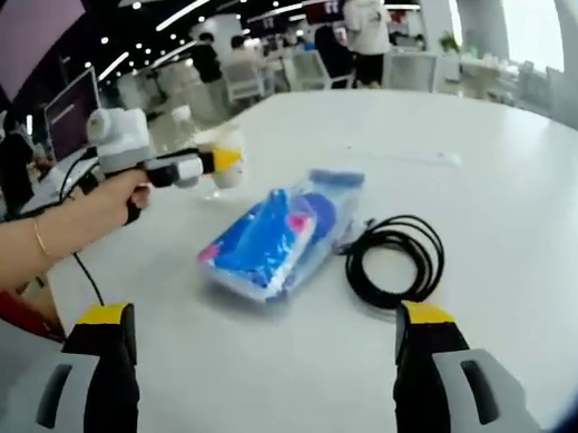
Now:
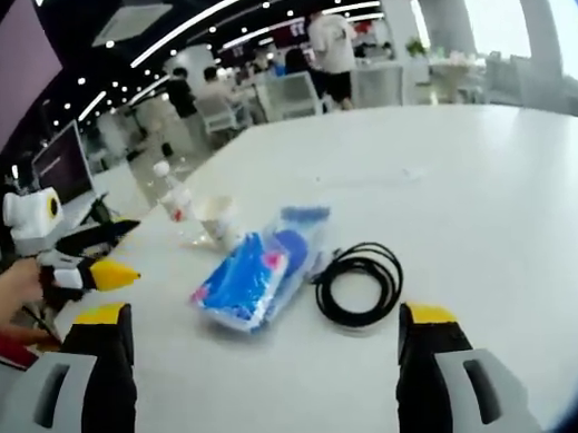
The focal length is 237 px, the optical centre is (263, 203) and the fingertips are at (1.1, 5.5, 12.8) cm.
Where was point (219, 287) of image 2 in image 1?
[234, 247]
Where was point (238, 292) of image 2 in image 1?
[256, 254]
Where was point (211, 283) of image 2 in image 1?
[223, 241]
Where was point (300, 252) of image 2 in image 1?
[328, 218]
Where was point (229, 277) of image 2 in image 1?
[247, 236]
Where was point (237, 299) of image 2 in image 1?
[254, 263]
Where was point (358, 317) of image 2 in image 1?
[391, 298]
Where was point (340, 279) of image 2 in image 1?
[372, 253]
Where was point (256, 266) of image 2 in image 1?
[278, 228]
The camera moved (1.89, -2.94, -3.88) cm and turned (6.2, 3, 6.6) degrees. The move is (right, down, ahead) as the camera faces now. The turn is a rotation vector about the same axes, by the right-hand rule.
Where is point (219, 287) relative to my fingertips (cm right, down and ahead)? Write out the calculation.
In image 1: (234, 247)
Lens distortion: too large to triangulate
Depth ≈ 25.7 cm
Right of the camera ≈ -5.0 cm
Down from the camera ≈ 9.7 cm
Offset = (right, down, depth) - fingertips = (-5.0, 9.7, 25.7) - (1.1, 5.5, 12.8) = (-6.1, 4.2, 12.9) cm
Between the fingers? no
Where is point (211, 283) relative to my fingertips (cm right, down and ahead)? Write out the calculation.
In image 1: (223, 241)
Lens distortion: too large to triangulate
Depth ≈ 30.9 cm
Right of the camera ≈ -7.2 cm
Down from the camera ≈ 11.0 cm
Offset = (right, down, depth) - fingertips = (-7.2, 11.0, 30.9) - (1.1, 5.5, 12.8) = (-8.3, 5.5, 18.1) cm
Between the fingers? no
